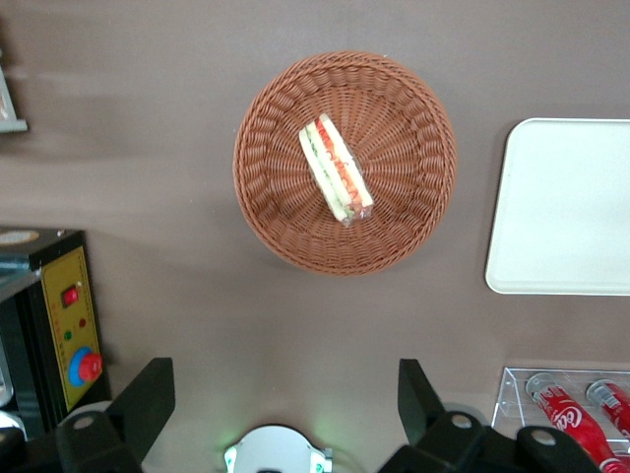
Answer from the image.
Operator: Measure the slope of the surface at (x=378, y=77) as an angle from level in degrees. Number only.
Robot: 66
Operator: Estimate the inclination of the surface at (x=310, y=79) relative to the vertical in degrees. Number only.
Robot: 26
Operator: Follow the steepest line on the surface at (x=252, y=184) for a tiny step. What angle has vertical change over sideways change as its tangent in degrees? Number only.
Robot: 60
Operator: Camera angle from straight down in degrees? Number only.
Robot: 17
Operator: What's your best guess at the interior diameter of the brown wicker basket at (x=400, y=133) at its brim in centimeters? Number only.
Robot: 27.4
